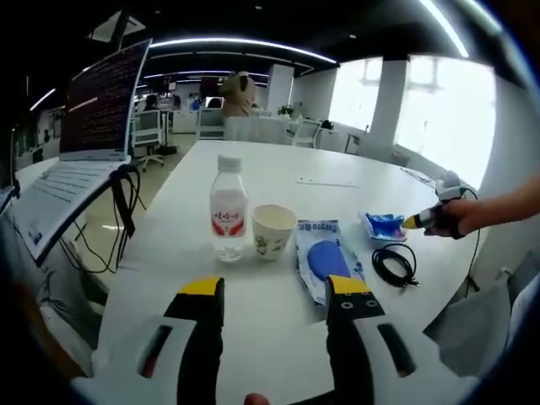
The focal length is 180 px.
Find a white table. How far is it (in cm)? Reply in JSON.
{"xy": [253, 337], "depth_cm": 17.8}
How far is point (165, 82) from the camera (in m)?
2.329
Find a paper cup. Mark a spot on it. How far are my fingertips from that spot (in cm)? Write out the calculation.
Where the fingertips would meet: at (271, 270), depth ~ 12.4 cm
Paper cup: at (273, 230), depth ~ 25.9 cm
Forward = object depth - fingertip depth = 25.9 - 12.4 = 13.5 cm
Right of the fingertips ~ 0.1 cm
Down from the fingertips ~ -0.8 cm
Total distance = sqrt(forward**2 + right**2 + down**2) = sqrt(13.5**2 + 0.1**2 + (-0.8)**2) = 13.5 cm
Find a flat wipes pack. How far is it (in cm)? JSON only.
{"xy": [326, 261], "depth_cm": 30.2}
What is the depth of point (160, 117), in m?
2.138
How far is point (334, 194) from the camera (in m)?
0.591
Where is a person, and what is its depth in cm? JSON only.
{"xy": [238, 94], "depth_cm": 198.4}
